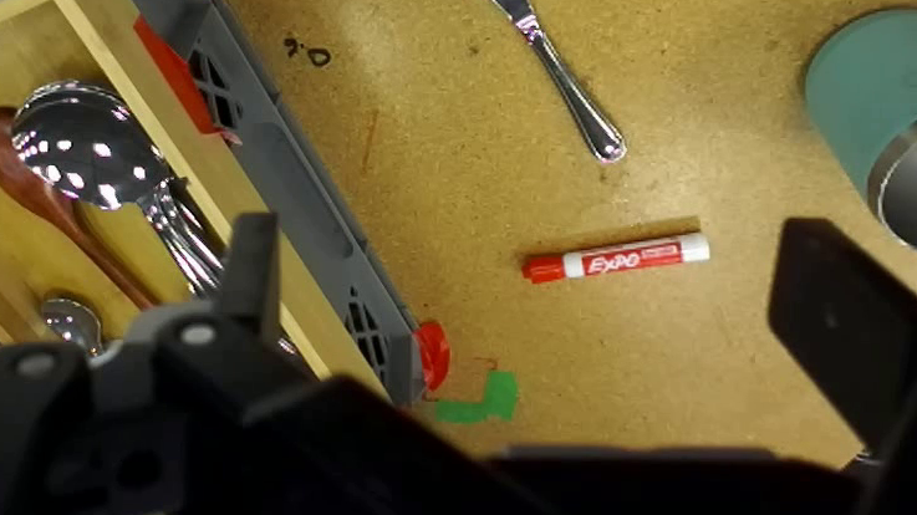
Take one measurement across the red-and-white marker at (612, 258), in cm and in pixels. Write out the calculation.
Physical span ~ 12.6 cm
Opposite edges: (522, 271), (709, 245)
Span in pixels = sqrt((709 - 522)**2 + (271 - 245)**2) = 189 px
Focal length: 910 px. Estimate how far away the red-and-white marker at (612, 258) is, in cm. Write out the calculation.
Depth = focal length * physical span / span in pixels = 910 * 12.6 / 189 = 60.7 cm
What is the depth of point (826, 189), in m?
0.60
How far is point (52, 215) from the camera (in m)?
0.49
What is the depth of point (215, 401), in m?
0.10
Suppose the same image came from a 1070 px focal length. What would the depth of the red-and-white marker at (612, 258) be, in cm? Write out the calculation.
Depth = focal length * physical span / span in pixels = 1070 * 12.6 / 189 = 71.3 cm
